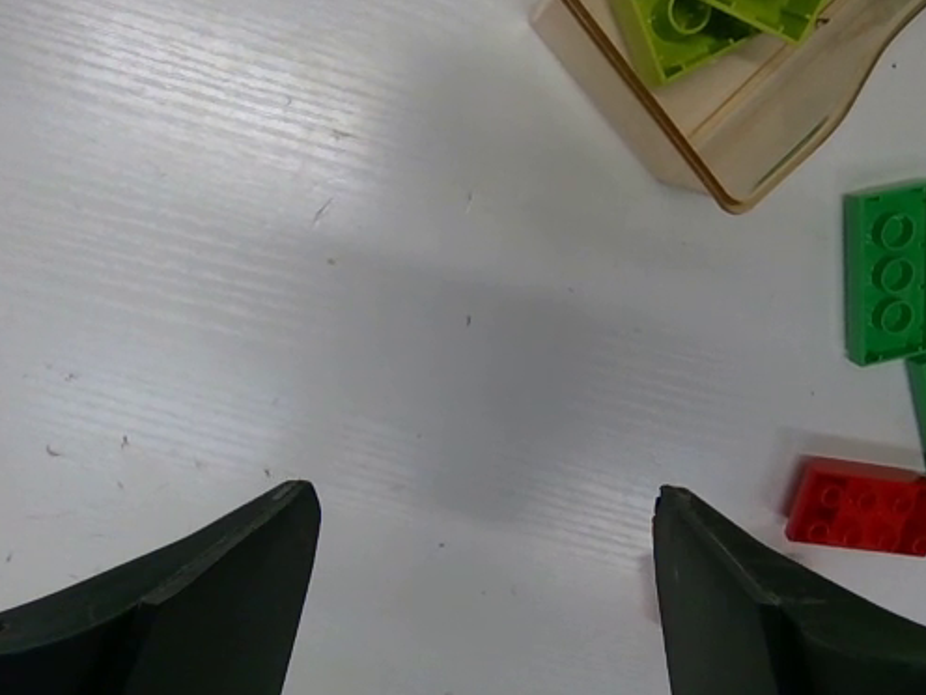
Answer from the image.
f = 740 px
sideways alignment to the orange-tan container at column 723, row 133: Right: 0.081 m.
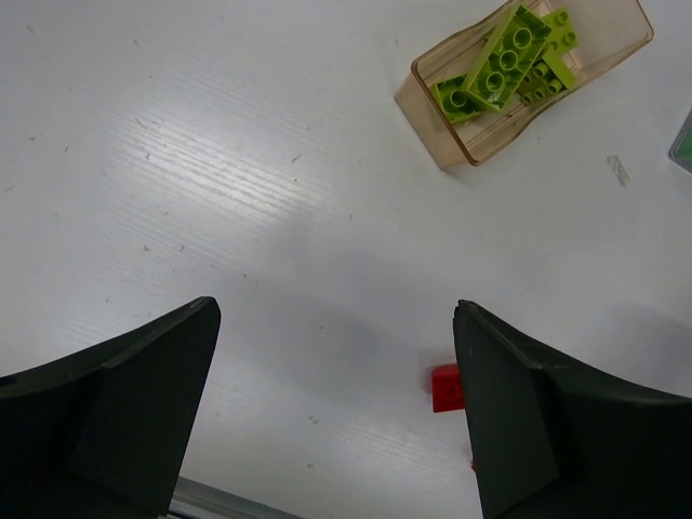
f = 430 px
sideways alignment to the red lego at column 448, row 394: Right: 0.088 m.
